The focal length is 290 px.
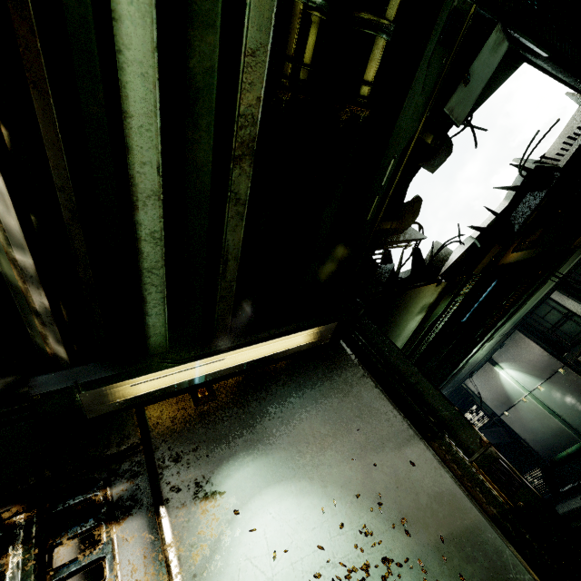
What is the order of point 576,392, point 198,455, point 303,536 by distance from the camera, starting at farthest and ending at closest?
point 576,392 → point 198,455 → point 303,536

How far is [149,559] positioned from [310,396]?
1.16 metres

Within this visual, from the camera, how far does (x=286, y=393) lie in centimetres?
201

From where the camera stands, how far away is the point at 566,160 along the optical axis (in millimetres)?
3693

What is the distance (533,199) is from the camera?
413 centimetres

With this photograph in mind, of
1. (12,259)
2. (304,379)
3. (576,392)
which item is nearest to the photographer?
(12,259)

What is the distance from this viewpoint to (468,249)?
4273mm

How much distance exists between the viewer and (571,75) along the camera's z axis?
2686 millimetres

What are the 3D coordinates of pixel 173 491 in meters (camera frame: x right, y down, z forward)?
(-0.58, 1.00, 1.44)

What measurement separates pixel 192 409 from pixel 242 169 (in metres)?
1.42

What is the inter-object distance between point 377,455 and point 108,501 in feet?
4.81

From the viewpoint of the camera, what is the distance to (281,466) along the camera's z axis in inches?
64.6

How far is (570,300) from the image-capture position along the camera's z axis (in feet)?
30.8

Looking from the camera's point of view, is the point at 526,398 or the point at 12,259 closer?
the point at 12,259

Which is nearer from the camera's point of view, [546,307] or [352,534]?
[352,534]

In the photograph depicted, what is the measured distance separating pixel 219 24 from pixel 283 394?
74.4 inches

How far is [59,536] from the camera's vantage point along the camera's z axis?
1.23 metres

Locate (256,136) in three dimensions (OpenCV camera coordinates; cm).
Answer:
(-13, -59, 111)

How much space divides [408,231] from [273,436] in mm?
2478

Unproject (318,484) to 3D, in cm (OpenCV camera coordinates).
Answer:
(15, 107, 161)

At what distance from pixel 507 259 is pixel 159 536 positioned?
5.90 m

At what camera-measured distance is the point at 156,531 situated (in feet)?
4.23

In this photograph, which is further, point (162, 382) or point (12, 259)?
point (162, 382)
